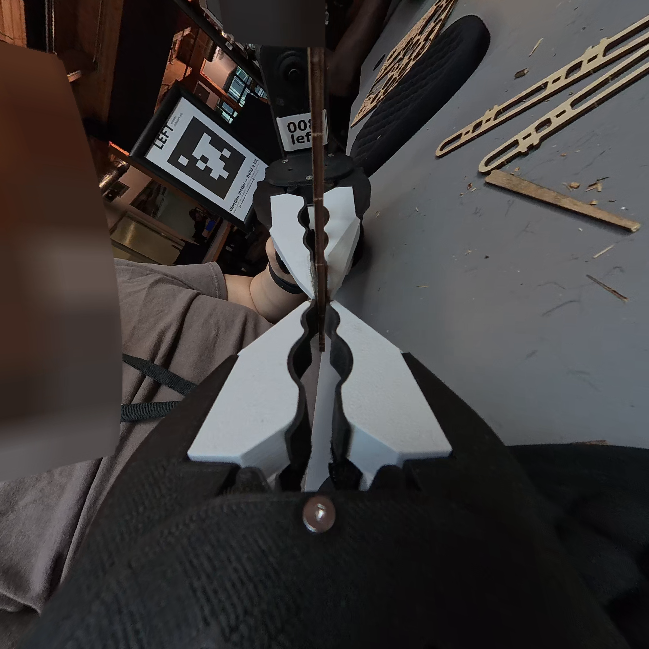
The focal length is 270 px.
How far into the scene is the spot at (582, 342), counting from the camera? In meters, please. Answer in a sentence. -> The spot at (582, 342) has a depth from the camera of 0.10 m.
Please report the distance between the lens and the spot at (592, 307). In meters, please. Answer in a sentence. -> Relative to the camera, the spot at (592, 307) sits at a depth of 0.11 m.
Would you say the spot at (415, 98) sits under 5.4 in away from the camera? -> no
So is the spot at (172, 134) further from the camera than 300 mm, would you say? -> yes
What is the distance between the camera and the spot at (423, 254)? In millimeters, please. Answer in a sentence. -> The z-distance from the camera to the spot at (423, 254) is 200 mm.
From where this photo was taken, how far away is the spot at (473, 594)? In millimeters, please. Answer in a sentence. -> The depth of the spot at (473, 594) is 41 mm.
